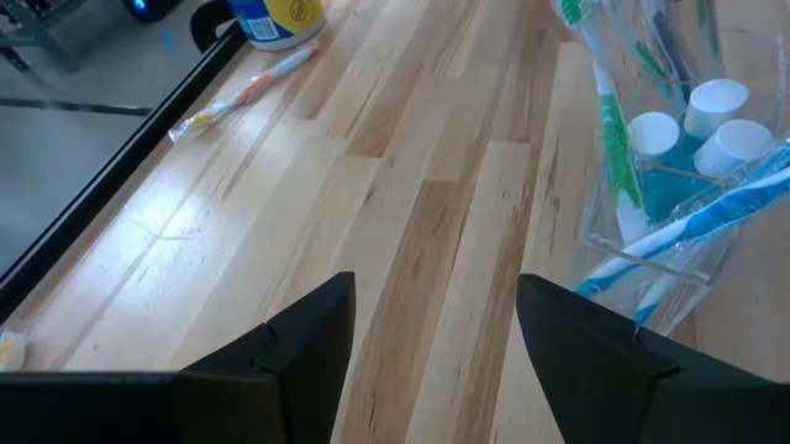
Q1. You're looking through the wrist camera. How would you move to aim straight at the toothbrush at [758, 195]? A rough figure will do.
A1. To line the gripper up with the toothbrush at [758, 195], it should move 13 cm to the right and 1 cm up.

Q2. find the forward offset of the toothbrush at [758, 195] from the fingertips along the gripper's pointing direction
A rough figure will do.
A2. The along-axis distance from the fingertips to the toothbrush at [758, 195] works out to 6 cm.

